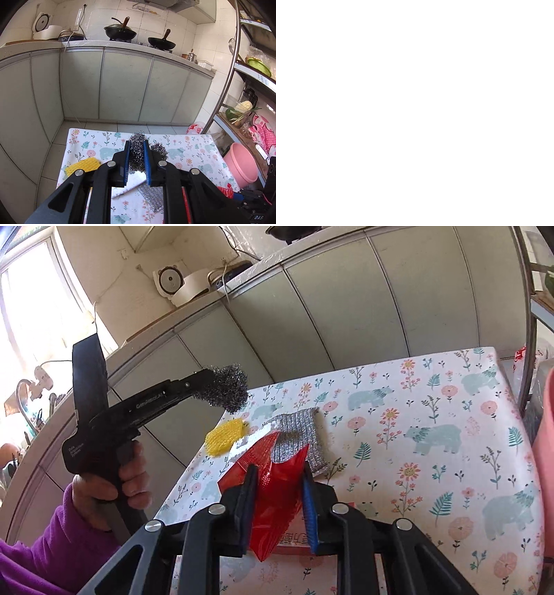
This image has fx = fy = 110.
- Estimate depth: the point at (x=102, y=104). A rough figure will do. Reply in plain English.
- From the lens, the point at (x=102, y=104) is about 913 millimetres away.
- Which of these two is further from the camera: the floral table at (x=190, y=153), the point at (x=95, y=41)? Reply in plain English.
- Between the point at (x=95, y=41) and the floral table at (x=190, y=153), the one that lies farther from the camera is the point at (x=95, y=41).
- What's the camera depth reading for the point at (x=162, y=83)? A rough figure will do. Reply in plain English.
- The estimated depth of the point at (x=162, y=83) from the camera is 900 millimetres.
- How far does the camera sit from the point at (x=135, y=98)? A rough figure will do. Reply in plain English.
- The distance from the camera to the point at (x=135, y=98) is 942 millimetres.
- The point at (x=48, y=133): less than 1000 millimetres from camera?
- yes
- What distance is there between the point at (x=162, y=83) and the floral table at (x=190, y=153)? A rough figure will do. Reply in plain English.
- The actual distance between the point at (x=162, y=83) and the floral table at (x=190, y=153) is close to 741 millimetres.
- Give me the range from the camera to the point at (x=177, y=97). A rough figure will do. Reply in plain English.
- From the viewpoint of this photo, the point at (x=177, y=97) is 1014 millimetres away.
